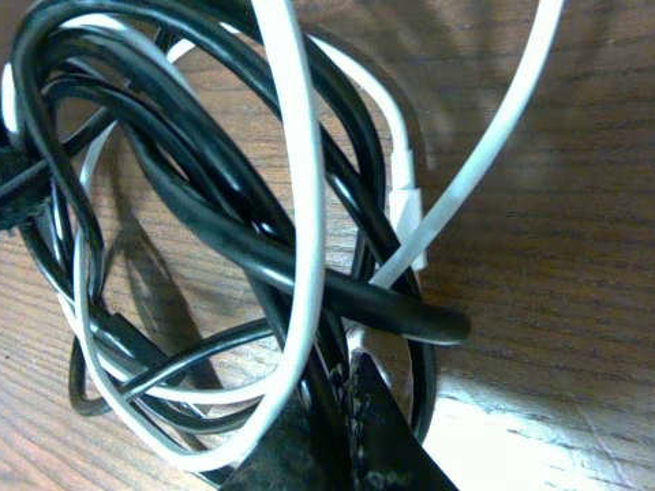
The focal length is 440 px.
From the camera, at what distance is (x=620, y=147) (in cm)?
8.0

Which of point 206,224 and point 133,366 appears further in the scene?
point 133,366

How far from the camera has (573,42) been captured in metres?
0.081

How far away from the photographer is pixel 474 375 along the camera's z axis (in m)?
0.099

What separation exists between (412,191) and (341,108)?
0.076 ft

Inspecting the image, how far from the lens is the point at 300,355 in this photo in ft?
0.237

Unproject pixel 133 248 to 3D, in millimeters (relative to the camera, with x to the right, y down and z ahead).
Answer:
(-62, 1, 142)

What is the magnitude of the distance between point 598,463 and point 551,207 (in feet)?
0.175

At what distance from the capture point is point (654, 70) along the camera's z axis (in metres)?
0.076

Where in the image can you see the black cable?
[238, 259]

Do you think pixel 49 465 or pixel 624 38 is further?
pixel 49 465

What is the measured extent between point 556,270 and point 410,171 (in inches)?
1.40

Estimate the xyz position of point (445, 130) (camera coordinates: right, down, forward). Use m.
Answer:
(0.025, -0.024, 0.093)

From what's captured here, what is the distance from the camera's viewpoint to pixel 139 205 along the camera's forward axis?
137mm

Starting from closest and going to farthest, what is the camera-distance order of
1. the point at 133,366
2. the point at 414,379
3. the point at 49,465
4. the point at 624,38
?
the point at 624,38 → the point at 414,379 → the point at 133,366 → the point at 49,465

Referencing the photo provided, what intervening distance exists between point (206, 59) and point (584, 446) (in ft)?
0.418

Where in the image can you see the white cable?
[307,180]

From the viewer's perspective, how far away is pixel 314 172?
0.211 ft

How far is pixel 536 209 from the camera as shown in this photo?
88mm
